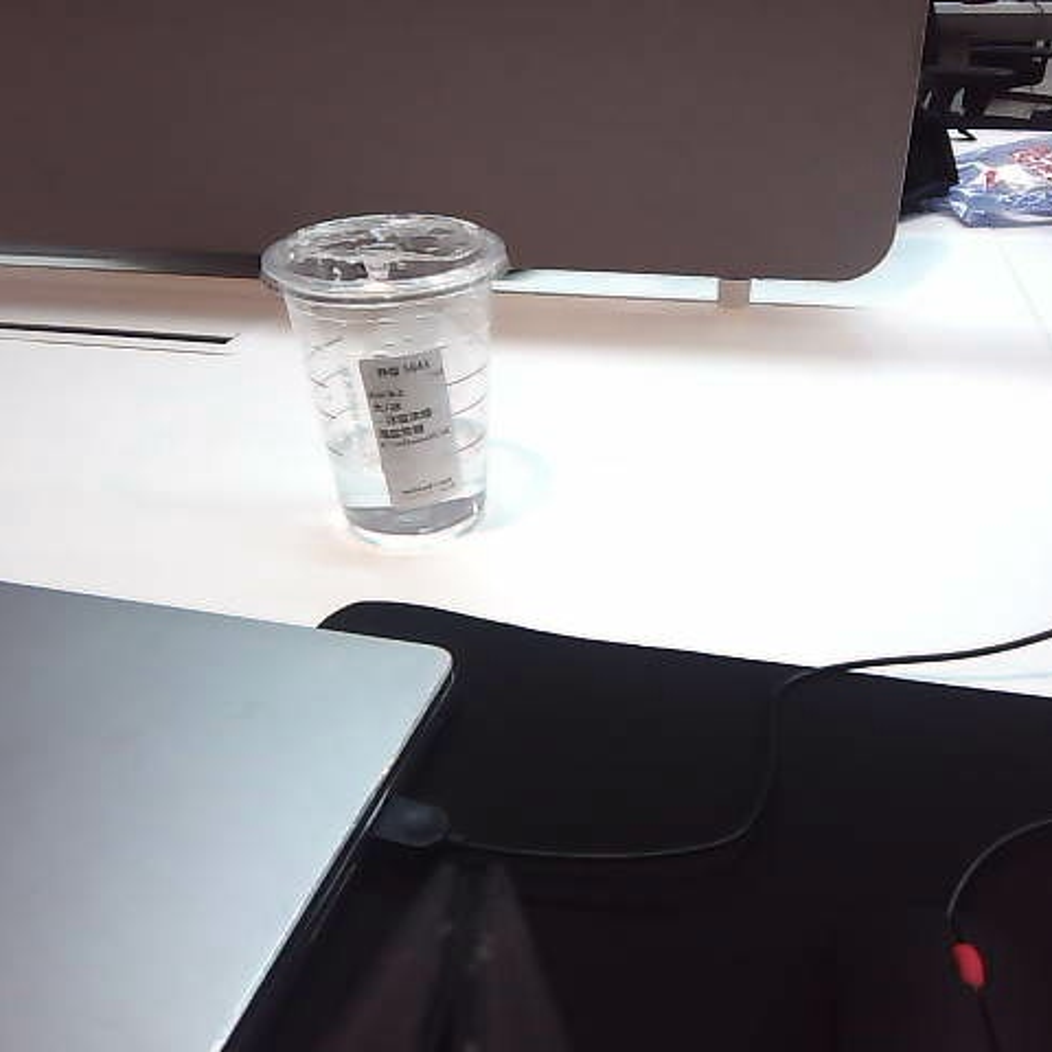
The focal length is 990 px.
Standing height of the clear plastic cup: 125 millimeters
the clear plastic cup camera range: 372 millimeters
